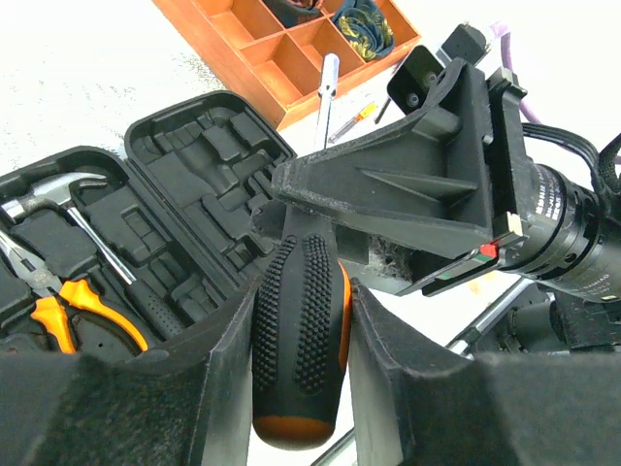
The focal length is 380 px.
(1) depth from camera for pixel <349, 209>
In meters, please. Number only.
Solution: 0.131
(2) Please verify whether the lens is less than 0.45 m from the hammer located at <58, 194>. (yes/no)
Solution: Yes
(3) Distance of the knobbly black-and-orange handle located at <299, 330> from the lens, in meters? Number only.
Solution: 0.107
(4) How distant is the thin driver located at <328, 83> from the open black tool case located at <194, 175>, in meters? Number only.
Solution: 0.207
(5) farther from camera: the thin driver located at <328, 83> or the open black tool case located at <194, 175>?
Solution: open black tool case
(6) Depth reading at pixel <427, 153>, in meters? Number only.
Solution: 0.162
